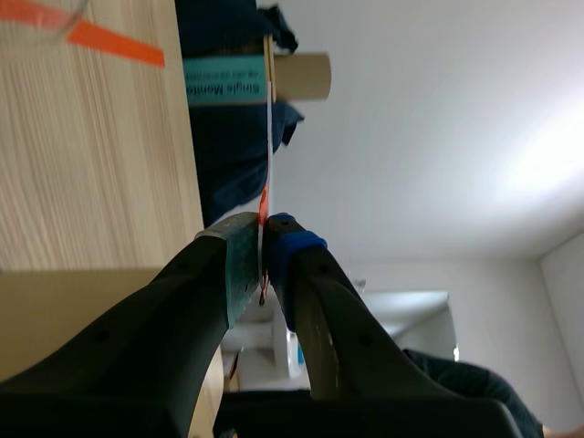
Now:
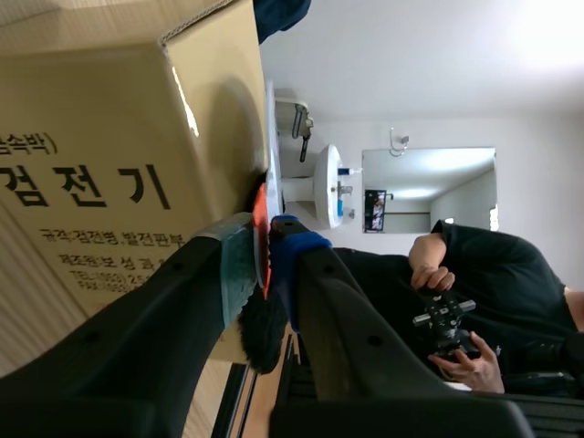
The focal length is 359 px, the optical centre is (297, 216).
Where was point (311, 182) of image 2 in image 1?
[270, 328]
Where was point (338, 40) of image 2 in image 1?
[295, 196]
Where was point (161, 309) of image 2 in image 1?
on the gripper
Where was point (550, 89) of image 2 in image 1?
[484, 237]
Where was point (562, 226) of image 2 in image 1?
[524, 367]
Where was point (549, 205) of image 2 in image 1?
[507, 345]
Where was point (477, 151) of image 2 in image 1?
[431, 293]
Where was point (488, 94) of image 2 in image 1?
[432, 241]
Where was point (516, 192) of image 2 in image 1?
[474, 332]
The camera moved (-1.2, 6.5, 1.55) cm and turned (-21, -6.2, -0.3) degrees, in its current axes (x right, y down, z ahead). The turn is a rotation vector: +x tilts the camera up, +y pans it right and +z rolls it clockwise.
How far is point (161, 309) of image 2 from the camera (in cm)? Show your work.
Same point in image 1: it moves with the camera, so can't triangulate
Estimated depth ~ 7.2 cm
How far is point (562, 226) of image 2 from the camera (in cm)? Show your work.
Same point in image 1: (524, 367)
Lens distortion: small
Corrected for the turn = (524, 367) rotated by (21, 6.2, 0.3) degrees = (560, 234)
Parallax in y = 234 - 226 = 8 px, too small to triangulate
Estimated depth ~ 221.9 cm
